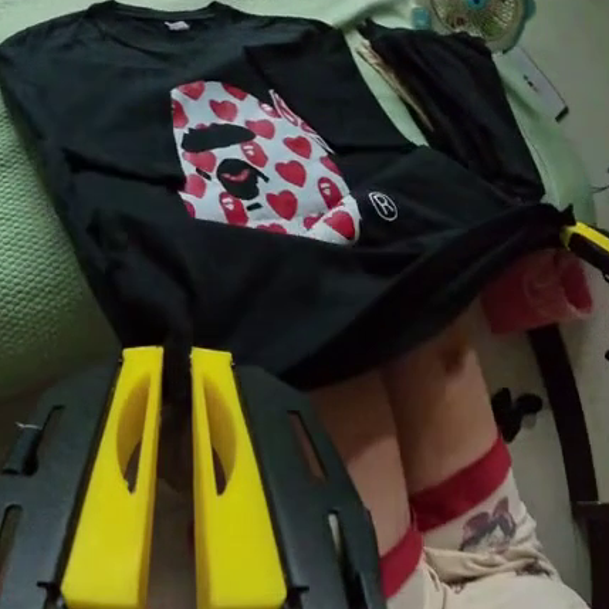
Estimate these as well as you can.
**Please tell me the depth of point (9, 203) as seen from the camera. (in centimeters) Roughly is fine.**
It's about 31 centimeters away.

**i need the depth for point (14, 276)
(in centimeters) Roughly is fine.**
Its depth is about 29 centimeters.

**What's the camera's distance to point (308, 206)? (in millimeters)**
Its depth is about 471 millimeters.

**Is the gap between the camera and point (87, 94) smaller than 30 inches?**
Yes.

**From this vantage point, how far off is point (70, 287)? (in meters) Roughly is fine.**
Approximately 0.32 meters.

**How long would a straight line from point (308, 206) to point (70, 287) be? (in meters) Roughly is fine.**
0.28 meters or so.

